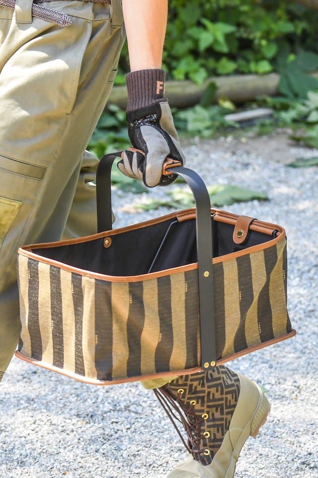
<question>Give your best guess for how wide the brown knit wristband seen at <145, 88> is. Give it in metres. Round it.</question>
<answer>Around 0.07 metres.</answer>
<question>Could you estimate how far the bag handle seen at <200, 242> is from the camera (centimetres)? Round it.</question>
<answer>Around 155 centimetres.</answer>
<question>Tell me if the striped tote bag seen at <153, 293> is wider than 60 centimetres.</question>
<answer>No.</answer>
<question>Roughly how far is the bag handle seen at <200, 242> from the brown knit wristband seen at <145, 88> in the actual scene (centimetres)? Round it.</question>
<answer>Around 30 centimetres.</answer>
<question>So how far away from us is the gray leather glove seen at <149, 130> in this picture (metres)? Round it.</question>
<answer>Around 1.63 metres.</answer>
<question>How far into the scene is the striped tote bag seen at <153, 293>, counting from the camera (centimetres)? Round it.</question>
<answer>Around 154 centimetres.</answer>
